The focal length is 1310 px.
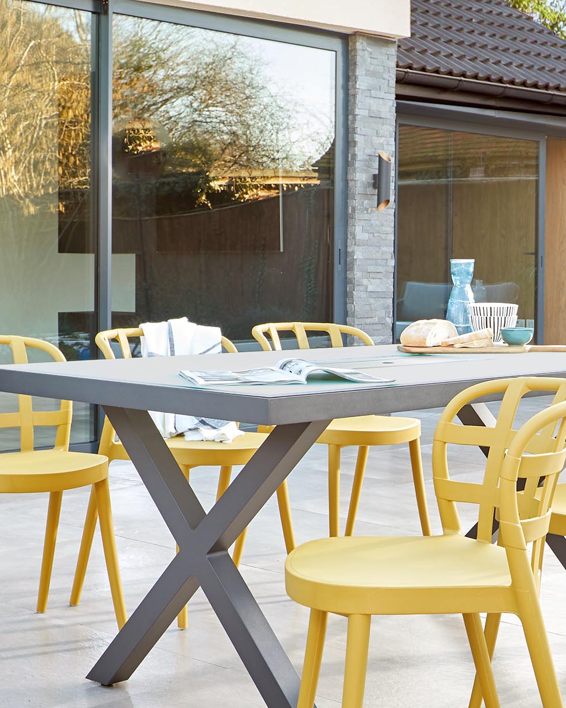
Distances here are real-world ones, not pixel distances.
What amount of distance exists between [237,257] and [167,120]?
0.88m

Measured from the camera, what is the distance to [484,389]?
263cm

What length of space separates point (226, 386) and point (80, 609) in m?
1.40

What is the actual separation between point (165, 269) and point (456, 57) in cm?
357

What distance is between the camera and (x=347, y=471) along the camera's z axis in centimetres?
665

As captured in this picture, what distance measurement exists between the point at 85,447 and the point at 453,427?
4.78 m

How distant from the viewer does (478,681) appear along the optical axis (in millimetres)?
2778

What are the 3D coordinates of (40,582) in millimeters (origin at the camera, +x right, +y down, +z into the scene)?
(-735, 693, 3981)

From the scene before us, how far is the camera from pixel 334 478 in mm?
4379

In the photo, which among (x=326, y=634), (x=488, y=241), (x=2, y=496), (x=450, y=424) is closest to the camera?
(x=450, y=424)

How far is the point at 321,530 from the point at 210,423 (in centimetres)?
75

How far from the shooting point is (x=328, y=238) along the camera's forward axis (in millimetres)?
8286

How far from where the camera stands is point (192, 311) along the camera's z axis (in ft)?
24.6

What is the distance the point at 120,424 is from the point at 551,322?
8.49 meters

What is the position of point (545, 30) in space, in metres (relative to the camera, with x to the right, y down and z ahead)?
(2.44, -2.99, 12.18)

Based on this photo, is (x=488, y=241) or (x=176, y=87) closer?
(x=176, y=87)

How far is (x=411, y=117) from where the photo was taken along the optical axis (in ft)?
30.8

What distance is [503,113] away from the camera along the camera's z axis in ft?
33.1

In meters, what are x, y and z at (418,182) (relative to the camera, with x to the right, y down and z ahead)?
(0.97, -1.22, 9.37)

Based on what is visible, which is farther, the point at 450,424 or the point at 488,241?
the point at 488,241

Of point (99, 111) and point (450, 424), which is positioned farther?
point (99, 111)

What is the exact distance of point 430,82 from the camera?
9242 millimetres

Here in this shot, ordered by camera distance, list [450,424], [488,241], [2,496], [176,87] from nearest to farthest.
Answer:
[450,424], [2,496], [176,87], [488,241]
